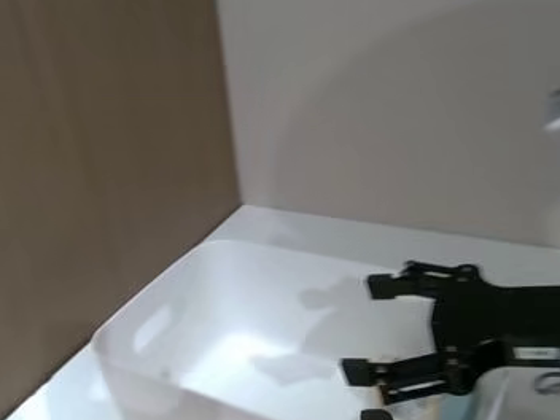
Pixel (x=465, y=225) or the plain pale wall at (x=458, y=23): which one is farther away from the camera? Pixel (x=465, y=225).
is pixel (x=468, y=371) nearer to camera compared to pixel (x=62, y=56)
Return a boolean. True
Kindly provide the distance between pixel (x=468, y=371) and the plain pale wall at (x=458, y=23). [millimeters] 458 mm.
Where along the depth axis is pixel (x=19, y=7), counting from the camera? [millimeters] 534 mm.
distance camera pixel (x=171, y=150)
[millimeters] 768 mm.
Let me know the depth of pixel (x=194, y=77). [millimeters] 788 mm.
From this vantage point, how far off is pixel (x=250, y=86)? [millimeters] 846 mm.
